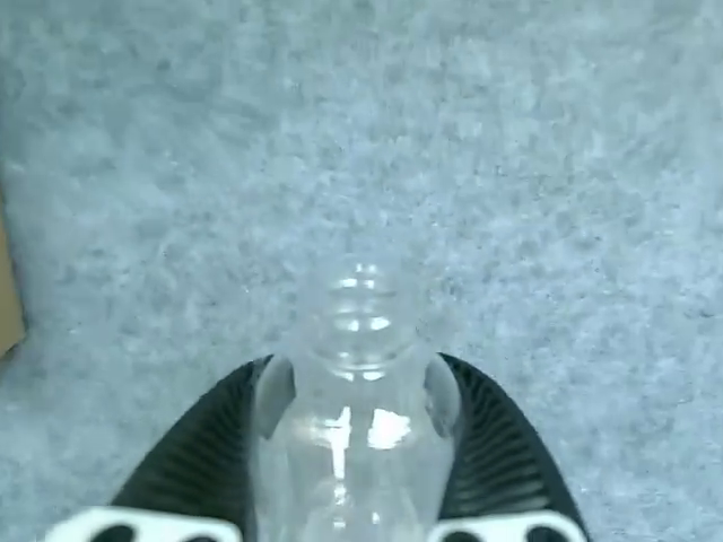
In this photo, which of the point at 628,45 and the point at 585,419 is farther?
the point at 585,419

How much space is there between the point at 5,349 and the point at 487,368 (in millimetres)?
160

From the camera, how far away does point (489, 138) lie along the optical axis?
14.7cm

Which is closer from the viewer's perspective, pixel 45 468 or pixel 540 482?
pixel 540 482

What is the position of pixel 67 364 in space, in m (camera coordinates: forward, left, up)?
(0.180, 0.108, -0.033)

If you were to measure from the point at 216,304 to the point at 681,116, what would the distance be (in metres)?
0.152

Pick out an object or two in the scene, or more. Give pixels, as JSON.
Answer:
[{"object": "bottle", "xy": [362, 322]}]

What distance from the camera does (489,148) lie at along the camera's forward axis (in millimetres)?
149

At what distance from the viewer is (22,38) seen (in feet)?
0.452

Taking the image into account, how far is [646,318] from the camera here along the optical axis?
0.559ft

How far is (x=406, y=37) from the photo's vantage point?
13.7cm

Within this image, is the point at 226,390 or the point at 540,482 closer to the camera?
the point at 540,482

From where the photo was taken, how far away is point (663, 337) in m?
0.173

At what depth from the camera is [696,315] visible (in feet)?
0.557

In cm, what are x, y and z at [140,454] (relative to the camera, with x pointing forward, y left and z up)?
(19.6, 9.0, -7.0)

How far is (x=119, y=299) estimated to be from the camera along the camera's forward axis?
170 mm

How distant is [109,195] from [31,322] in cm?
5.7

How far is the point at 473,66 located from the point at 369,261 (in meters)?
0.064
